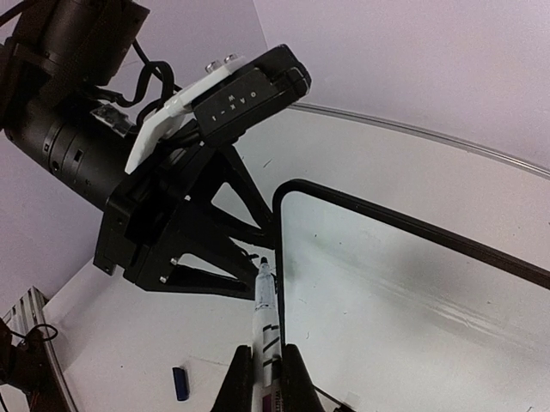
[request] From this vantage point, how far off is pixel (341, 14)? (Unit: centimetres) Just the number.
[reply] 47.5
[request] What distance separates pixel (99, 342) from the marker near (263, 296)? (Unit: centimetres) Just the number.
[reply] 39.2
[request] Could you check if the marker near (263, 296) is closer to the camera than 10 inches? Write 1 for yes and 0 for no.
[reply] 1
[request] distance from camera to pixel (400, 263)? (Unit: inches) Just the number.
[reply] 5.0
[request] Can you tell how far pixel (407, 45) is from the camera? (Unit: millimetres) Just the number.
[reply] 433
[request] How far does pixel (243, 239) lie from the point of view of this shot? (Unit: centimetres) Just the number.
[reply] 21.1
